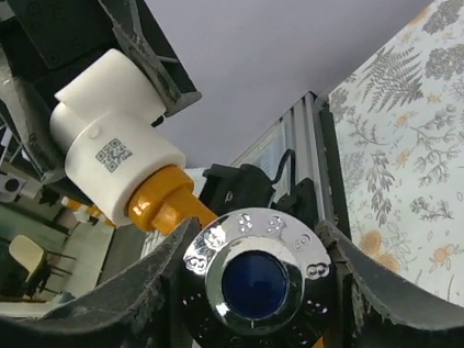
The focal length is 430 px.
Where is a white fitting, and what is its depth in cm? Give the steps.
Pixel: (105, 111)
Edges: (70, 83), (147, 176)
Apparent size = √((147 − 70)² + (176 − 83)²) = 121 px
True size ≈ 4.6 cm
Distance = focal length × true size / apparent size = 430 × 4.6 / 121 = 16.3 cm
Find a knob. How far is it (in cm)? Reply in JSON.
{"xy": [257, 274], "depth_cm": 10.6}
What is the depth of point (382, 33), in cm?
68.1
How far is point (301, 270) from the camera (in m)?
0.106
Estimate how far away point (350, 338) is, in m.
0.085
